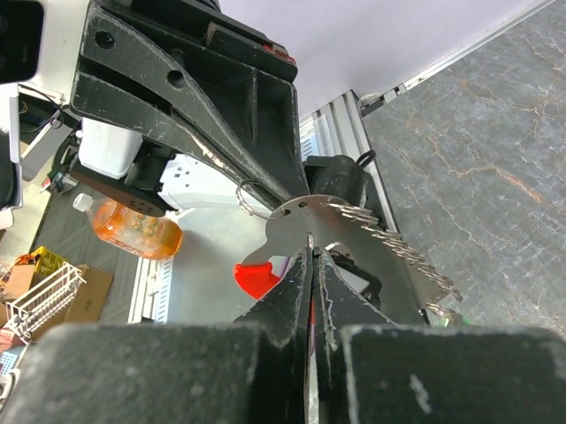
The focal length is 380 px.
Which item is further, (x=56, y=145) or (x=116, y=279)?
(x=116, y=279)

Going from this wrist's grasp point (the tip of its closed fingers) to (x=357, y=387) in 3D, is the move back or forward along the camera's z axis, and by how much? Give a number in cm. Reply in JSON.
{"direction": "back", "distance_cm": 11.7}

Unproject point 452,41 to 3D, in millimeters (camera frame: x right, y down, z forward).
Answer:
(294, -297, 637)

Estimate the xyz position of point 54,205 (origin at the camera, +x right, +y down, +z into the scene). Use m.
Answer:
(-2.316, -0.067, 4.097)

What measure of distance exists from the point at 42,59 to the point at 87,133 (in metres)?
0.267

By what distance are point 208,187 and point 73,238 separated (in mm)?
3320

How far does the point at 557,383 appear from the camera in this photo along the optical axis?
2.9 centimetres

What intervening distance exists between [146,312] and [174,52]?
68.2cm

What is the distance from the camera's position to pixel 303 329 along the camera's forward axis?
0.248ft

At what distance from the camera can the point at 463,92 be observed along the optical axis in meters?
0.542

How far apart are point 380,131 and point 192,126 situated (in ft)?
1.585

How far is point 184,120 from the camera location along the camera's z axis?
0.602 feet

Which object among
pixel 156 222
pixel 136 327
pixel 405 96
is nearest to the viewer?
pixel 136 327

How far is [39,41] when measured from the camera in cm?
18.9

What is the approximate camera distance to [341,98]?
710 mm

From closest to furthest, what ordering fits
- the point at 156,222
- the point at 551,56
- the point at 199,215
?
the point at 551,56
the point at 156,222
the point at 199,215

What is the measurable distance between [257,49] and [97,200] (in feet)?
2.099

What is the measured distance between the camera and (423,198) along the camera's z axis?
1.652ft

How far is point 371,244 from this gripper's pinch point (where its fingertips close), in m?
0.036

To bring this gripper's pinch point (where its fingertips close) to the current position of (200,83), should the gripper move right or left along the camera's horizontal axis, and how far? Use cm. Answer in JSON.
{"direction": "left", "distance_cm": 5.3}

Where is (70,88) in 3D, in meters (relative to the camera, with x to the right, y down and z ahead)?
(-0.107, -0.062, 0.202)

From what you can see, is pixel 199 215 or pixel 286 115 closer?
pixel 286 115

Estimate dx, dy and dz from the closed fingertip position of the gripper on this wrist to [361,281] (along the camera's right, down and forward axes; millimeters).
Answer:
(26, 17, 36)

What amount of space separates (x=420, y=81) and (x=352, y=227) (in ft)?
1.755

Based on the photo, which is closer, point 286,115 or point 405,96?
point 286,115

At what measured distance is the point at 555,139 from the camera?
425mm

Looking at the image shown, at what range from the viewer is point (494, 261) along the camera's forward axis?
0.407 metres
